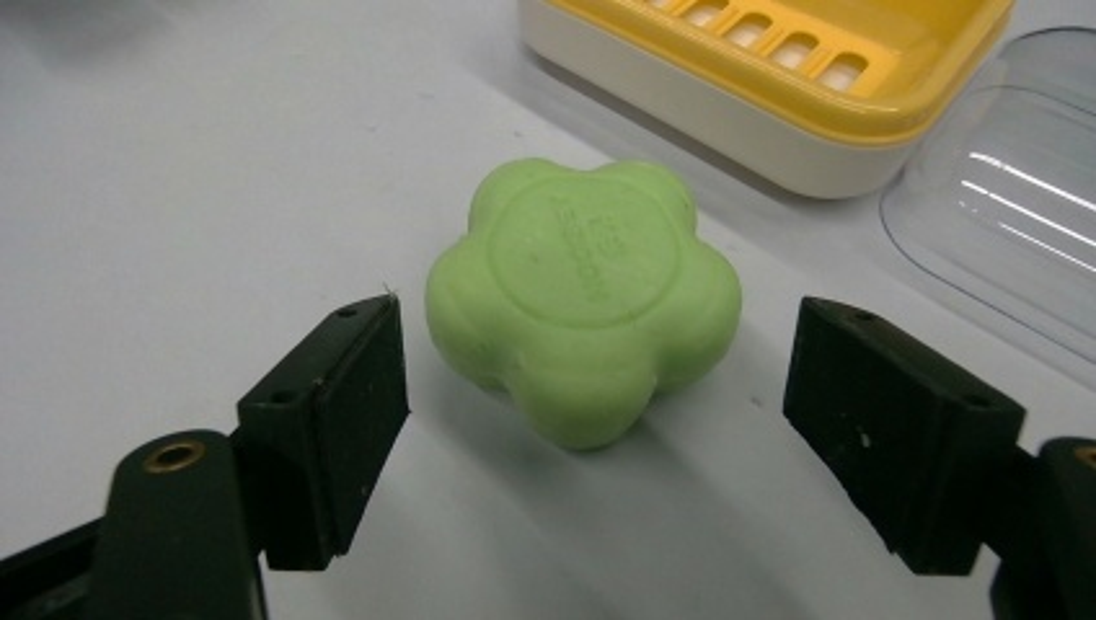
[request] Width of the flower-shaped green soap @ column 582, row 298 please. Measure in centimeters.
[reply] 6.1
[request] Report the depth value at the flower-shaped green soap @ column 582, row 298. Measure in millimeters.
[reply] 105
